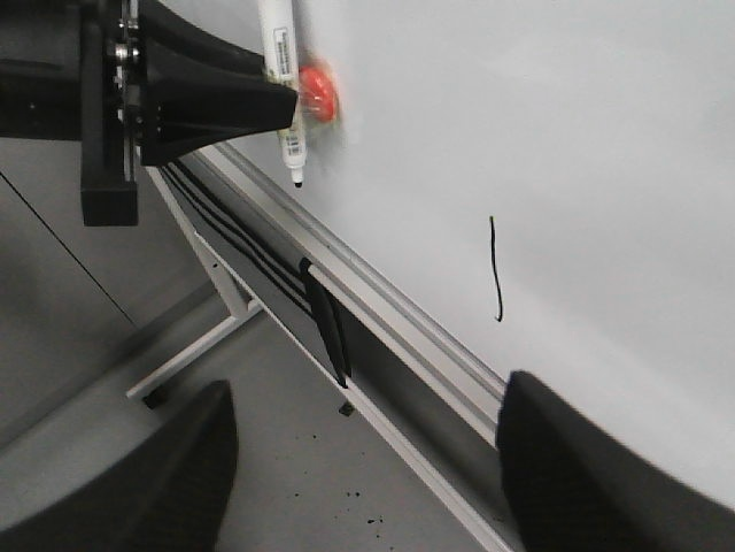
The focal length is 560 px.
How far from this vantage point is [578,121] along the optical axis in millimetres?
178

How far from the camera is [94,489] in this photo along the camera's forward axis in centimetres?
7.4

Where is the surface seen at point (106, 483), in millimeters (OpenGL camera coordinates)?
(-35, -29, -76)

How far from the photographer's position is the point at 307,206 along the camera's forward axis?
42.9 centimetres

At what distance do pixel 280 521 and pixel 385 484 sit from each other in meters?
0.221

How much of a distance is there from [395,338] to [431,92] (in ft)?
0.825

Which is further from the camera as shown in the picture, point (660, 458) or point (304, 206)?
point (304, 206)

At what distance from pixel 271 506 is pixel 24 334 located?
1.952ft

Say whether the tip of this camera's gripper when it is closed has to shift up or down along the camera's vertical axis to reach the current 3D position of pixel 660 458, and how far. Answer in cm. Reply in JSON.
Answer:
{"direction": "down", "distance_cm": 5.7}

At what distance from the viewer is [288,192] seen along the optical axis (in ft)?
1.453

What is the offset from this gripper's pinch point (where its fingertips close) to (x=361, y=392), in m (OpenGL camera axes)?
(-0.015, -0.137, -0.624)

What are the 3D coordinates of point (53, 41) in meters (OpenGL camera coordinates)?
(-0.121, 0.084, -0.216)

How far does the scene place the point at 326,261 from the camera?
476 mm

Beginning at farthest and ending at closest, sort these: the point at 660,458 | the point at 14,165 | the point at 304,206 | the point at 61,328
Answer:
1. the point at 61,328
2. the point at 14,165
3. the point at 304,206
4. the point at 660,458

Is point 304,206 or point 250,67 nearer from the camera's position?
point 250,67

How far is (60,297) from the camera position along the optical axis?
109.6 centimetres

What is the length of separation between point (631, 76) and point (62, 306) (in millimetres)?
1186

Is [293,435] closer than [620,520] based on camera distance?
No

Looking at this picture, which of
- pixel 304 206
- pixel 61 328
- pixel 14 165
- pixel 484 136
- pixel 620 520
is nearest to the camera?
pixel 620 520

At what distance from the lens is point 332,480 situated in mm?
1177

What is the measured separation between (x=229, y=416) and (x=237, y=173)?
1.563 ft

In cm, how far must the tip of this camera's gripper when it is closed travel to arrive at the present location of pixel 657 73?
11.5

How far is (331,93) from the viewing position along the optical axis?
0.279 metres

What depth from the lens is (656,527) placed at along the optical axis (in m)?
0.063

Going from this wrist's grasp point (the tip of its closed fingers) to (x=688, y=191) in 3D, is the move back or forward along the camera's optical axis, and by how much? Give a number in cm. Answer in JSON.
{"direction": "forward", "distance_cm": 4.6}

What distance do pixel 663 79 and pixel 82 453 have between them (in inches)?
55.57

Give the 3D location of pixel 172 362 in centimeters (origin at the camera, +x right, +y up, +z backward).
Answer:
(-46.5, -23.0, -131.8)
